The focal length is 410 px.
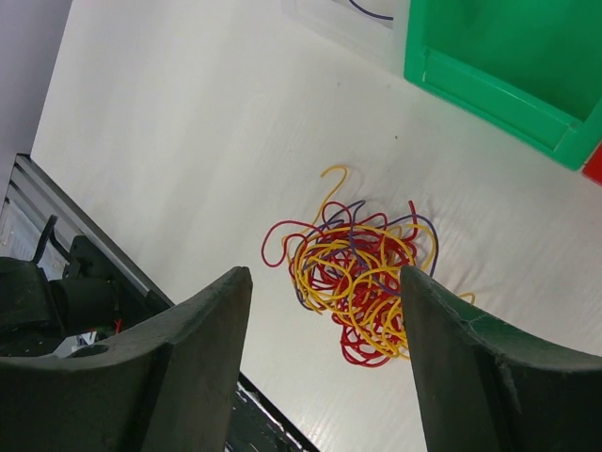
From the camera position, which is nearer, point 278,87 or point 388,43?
point 388,43

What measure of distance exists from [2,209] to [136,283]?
0.35m

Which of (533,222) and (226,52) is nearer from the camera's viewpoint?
(533,222)

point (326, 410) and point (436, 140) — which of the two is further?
point (326, 410)

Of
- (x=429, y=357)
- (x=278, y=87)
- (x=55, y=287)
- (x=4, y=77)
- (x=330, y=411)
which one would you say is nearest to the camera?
(x=429, y=357)

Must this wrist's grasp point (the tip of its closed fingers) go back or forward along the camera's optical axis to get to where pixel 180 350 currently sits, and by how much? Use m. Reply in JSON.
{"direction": "back", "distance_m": 0.068}

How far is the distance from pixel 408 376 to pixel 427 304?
20.9 centimetres

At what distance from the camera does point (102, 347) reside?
80 millimetres

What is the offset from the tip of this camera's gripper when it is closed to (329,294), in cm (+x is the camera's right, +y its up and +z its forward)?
(1.2, -3.0, 13.5)

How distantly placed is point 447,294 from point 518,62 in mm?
209

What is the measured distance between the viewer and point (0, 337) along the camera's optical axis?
36.3 cm

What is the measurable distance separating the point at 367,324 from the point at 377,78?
18.2 cm

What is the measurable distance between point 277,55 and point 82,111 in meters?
0.31

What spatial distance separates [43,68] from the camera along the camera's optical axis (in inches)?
23.68

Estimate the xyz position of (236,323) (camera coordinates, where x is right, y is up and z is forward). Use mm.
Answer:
(-20, -30, 128)

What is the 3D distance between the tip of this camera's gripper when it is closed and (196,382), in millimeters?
69

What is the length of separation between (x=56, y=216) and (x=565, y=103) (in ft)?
1.92

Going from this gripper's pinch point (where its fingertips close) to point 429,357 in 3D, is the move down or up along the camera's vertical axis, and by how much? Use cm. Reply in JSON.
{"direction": "down", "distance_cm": 1.7}

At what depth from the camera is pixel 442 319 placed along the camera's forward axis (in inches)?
3.63

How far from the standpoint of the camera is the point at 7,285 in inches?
14.96

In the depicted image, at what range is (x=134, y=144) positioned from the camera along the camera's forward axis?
0.47 meters

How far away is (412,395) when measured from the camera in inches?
11.37

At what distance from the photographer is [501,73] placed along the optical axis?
25.3cm

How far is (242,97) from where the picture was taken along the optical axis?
383 millimetres

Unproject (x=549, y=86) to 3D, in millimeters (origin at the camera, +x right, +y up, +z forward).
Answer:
(152, 85, 238)

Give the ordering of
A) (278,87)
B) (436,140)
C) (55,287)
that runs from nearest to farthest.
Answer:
(436,140) < (278,87) < (55,287)

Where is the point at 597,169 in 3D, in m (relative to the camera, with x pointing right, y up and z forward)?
(0.151, 0.029, 0.196)
